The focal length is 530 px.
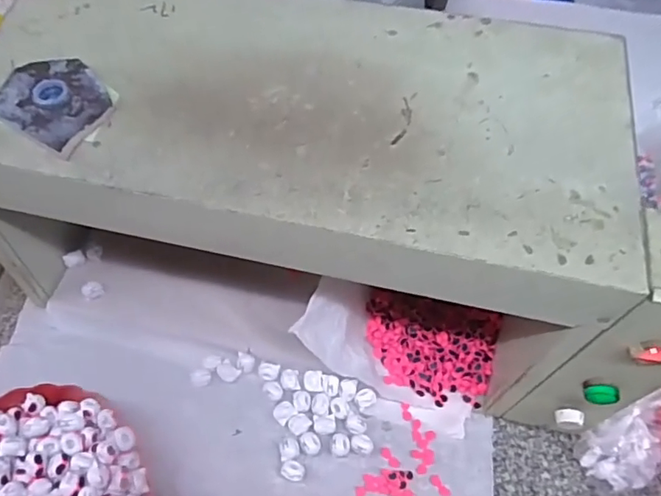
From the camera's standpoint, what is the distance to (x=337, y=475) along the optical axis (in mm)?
568

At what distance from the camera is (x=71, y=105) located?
1.456ft

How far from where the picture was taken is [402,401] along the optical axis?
62.1 centimetres

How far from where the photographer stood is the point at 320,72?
0.495m

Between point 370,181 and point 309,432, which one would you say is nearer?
point 370,181

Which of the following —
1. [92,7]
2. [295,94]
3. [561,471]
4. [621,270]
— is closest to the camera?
[621,270]

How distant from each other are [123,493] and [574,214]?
49.1 cm

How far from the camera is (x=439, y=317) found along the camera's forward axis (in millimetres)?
657

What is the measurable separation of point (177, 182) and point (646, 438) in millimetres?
545

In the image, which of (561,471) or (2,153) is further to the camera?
(561,471)

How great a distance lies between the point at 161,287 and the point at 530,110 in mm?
446

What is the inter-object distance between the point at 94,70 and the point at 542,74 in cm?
40.5

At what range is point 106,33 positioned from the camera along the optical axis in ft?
1.707

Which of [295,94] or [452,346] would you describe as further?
[452,346]

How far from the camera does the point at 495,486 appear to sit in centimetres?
58.1

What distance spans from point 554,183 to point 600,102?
0.364 feet

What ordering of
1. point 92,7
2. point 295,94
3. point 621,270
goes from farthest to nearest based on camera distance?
1. point 92,7
2. point 295,94
3. point 621,270

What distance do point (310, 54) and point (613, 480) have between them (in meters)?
0.547

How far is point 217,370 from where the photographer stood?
2.014ft

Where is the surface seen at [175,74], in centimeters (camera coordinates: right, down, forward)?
(-14.1, -15.4, 48.3)

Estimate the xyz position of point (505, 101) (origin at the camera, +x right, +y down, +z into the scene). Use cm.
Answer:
(14.9, -12.5, 50.0)

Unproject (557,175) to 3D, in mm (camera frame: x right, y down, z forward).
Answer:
(176, -54, 451)

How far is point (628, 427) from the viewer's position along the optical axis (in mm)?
585
